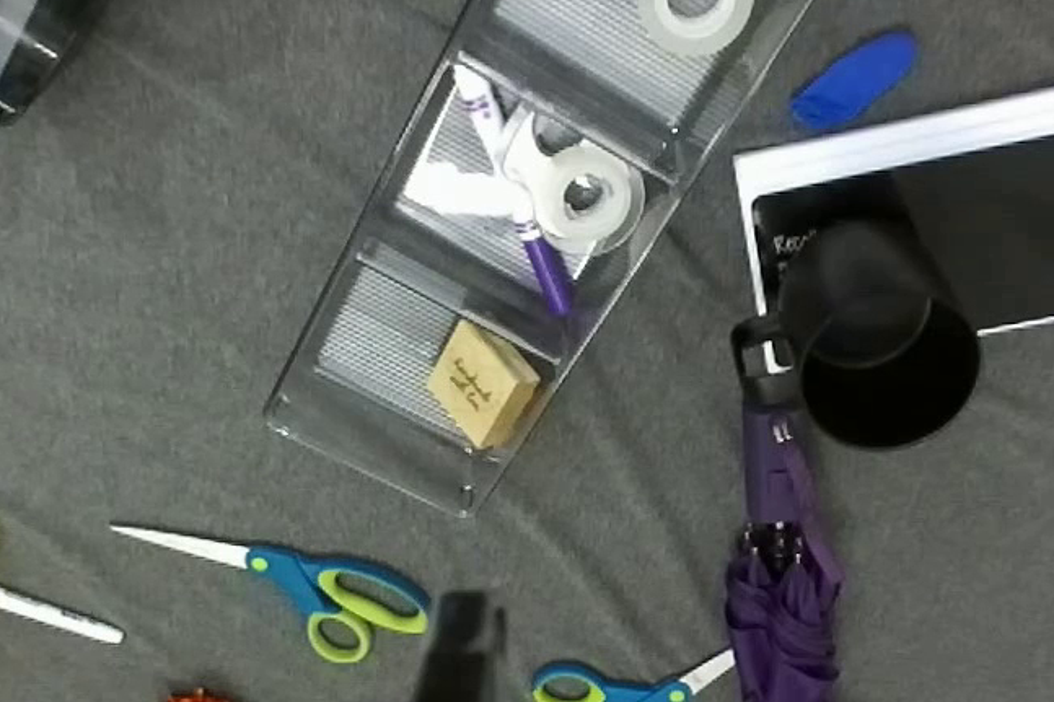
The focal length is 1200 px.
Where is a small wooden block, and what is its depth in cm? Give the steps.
Pixel: (484, 378)
Edges: (437, 363), (524, 411)
Span in pixels = √((524 − 437)² + (411 − 363)²) = 99 px
Real span ≈ 5.5 cm
Distance = focal length × real span ÷ span in pixels = 1200 × 5.5 ÷ 99 = 66.7 cm
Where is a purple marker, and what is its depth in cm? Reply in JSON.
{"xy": [469, 85], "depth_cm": 59.0}
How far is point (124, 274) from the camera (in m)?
0.655
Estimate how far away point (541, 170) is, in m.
0.603
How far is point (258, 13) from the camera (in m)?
0.575
